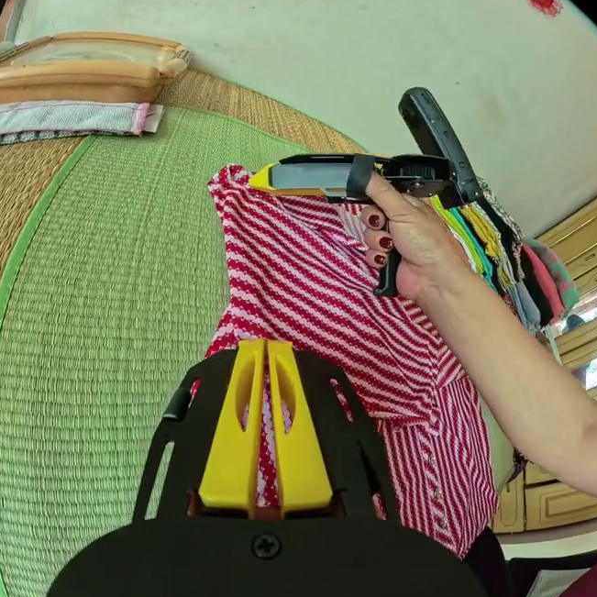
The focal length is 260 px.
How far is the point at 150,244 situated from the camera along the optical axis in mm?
190

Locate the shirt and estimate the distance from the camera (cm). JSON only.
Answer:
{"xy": [337, 316], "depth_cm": 26.4}

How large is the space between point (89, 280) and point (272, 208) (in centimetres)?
20.5

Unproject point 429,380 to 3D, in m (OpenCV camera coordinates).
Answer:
(0.185, 0.105, 0.323)

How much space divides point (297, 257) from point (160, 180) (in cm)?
16.6

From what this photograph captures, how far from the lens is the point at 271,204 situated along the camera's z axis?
0.960 feet

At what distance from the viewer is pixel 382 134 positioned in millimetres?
724

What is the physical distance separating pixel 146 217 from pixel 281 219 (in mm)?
145

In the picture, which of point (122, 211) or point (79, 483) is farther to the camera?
point (122, 211)

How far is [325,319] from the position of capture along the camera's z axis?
25.2cm

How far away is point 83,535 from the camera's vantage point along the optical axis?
0.064 meters

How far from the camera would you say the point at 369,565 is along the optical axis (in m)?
0.034

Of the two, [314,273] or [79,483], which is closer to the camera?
[79,483]

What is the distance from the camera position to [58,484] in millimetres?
72

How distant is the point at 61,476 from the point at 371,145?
970 millimetres

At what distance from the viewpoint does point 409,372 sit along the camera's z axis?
29.8cm

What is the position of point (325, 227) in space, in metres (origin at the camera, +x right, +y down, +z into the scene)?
(0.036, -0.094, 0.342)

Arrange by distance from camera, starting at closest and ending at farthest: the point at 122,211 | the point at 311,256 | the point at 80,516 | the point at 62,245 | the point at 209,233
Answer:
1. the point at 80,516
2. the point at 62,245
3. the point at 122,211
4. the point at 209,233
5. the point at 311,256

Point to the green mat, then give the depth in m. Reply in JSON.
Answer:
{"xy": [80, 344], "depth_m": 0.122}
